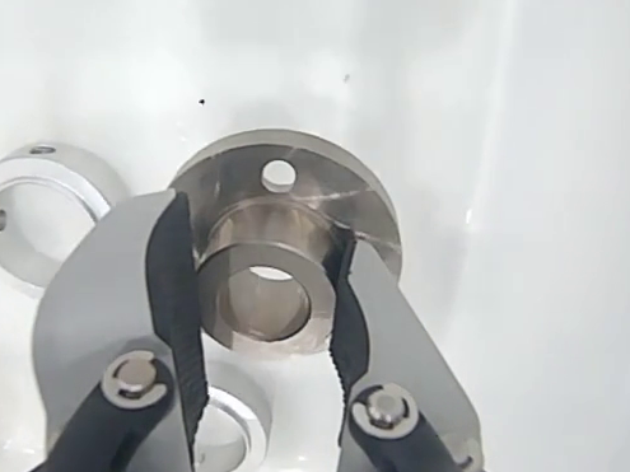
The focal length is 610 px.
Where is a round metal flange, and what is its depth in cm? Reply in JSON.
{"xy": [275, 202], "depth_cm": 12.9}
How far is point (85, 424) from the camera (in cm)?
8.5
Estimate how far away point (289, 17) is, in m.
0.156
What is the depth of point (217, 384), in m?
0.204
